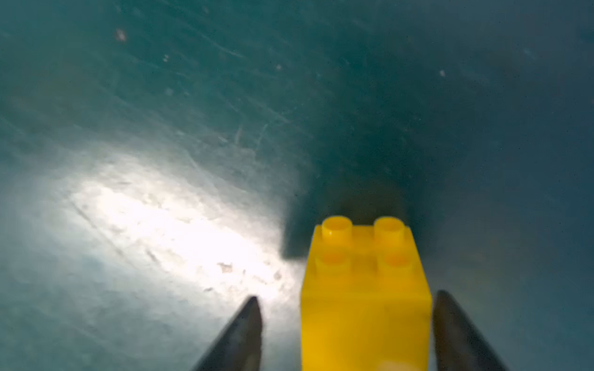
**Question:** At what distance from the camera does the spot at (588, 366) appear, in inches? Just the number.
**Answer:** 4.3

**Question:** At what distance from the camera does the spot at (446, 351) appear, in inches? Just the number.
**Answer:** 3.3

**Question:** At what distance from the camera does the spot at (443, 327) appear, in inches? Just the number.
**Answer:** 3.3

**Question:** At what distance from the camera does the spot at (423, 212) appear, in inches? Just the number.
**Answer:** 4.0

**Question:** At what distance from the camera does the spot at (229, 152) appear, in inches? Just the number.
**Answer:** 4.2

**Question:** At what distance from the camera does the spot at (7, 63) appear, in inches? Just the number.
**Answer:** 4.4

